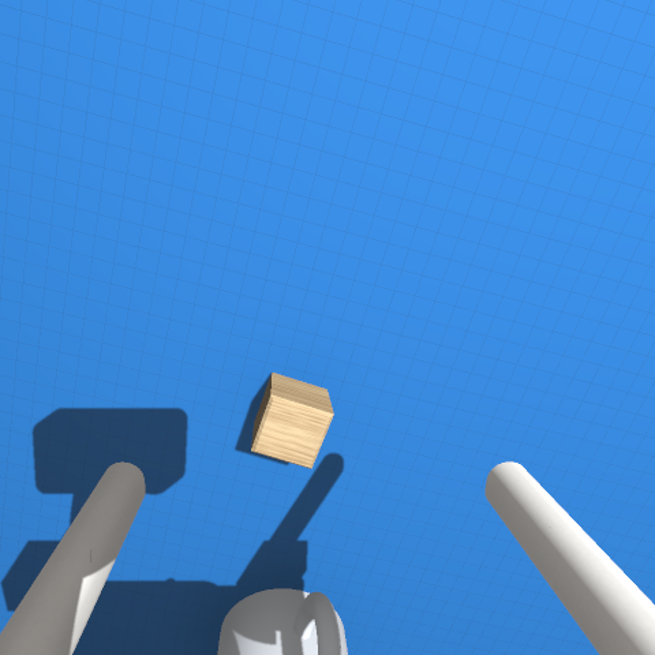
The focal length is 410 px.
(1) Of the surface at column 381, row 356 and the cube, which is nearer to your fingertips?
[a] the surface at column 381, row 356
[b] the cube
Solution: [b] the cube
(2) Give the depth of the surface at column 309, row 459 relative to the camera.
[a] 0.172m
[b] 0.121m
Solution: [a] 0.172m
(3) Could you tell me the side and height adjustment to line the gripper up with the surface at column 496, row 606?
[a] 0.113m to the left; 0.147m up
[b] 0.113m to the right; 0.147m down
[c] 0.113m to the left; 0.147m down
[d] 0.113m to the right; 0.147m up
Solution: [b] 0.113m to the right; 0.147m down
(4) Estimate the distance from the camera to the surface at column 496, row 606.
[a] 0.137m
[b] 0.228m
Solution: [b] 0.228m
